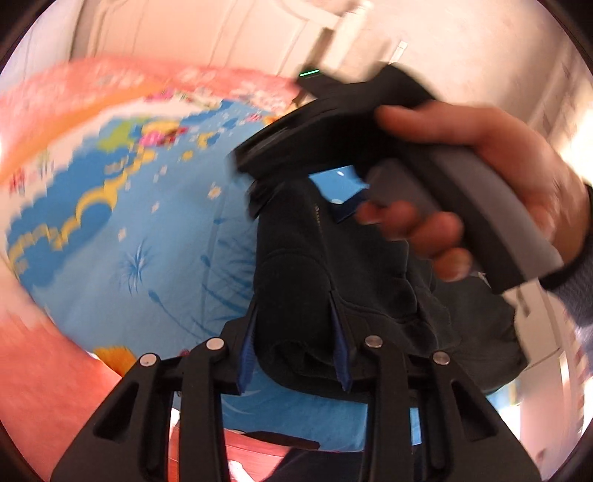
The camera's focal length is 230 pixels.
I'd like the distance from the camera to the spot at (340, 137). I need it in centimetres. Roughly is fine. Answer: Approximately 11 cm.
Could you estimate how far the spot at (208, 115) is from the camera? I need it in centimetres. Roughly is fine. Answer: Approximately 43 cm.
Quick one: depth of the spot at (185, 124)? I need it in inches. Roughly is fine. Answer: Approximately 15 in.
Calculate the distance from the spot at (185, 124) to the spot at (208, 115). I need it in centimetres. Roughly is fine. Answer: Approximately 8 cm.
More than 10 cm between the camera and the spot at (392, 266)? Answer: Yes.
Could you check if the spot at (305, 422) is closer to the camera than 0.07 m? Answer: No.
